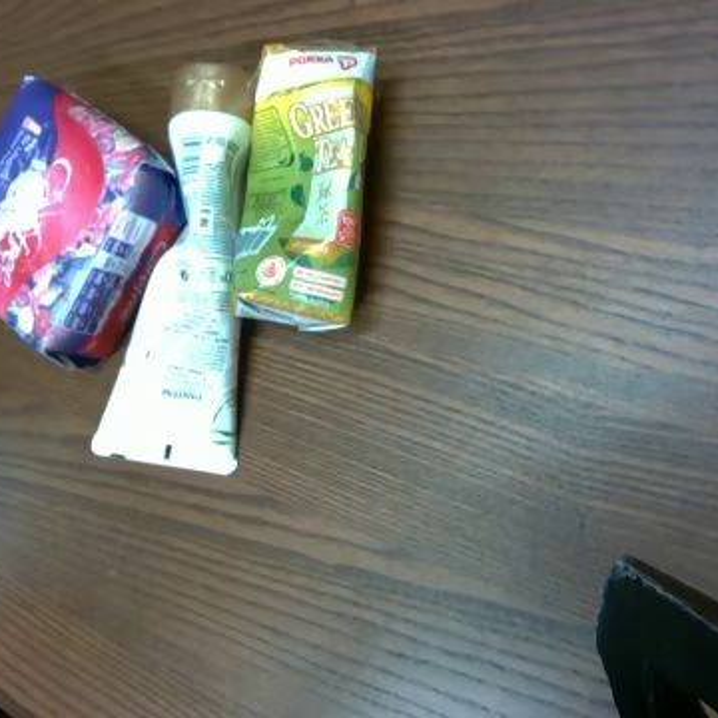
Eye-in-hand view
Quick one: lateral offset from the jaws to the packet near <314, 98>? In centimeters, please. right 1.2
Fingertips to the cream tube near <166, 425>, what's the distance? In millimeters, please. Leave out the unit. 254
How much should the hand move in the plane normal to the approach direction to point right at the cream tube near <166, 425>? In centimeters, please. left 6.3 / down 10.4
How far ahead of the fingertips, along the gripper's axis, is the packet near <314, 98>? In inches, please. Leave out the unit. 9.6
